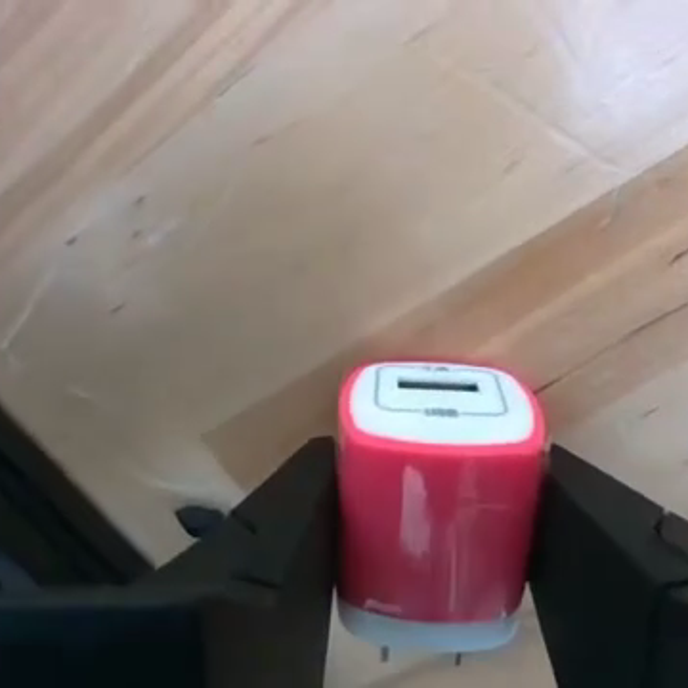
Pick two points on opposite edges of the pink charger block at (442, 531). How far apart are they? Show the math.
Real size ≈ 4.2 cm
Opposite edges: (442, 364), (442, 650)
Size in the image = 650 - 364 = 286 px
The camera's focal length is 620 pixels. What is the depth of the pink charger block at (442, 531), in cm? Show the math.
Distance = focal length * real size / size in the image = 620 * 4.2 / 286 = 9.1 cm
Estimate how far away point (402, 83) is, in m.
0.082
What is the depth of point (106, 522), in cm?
11.9
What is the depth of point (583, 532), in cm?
7.6
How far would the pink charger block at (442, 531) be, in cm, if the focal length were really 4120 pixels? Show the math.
Distance = focal length * real size / size in the image = 4120 * 4.2 / 286 = 60.5 cm
